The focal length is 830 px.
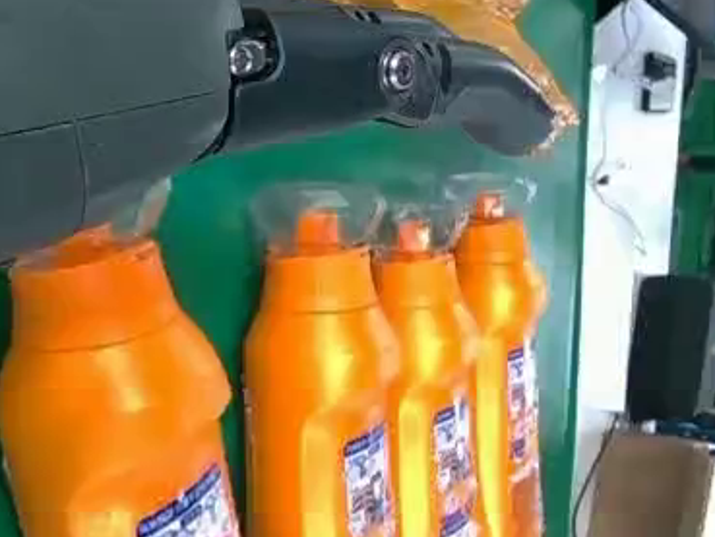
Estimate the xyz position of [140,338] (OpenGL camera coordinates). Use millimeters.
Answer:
(-68, -22, -256)

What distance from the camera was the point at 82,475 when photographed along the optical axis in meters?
0.245

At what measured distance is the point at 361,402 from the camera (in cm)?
36.0

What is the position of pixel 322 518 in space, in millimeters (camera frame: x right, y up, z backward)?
(-15, -109, -356)

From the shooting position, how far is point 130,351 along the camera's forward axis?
0.253 meters

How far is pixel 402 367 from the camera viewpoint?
1.474ft

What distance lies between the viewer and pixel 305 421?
1.147ft

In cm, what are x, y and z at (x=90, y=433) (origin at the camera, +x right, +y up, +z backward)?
(-8.1, -5.0, -24.5)

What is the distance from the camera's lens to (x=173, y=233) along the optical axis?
339mm

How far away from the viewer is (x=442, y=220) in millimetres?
465

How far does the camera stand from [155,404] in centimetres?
25.6

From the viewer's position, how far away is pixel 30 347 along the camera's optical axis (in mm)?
249
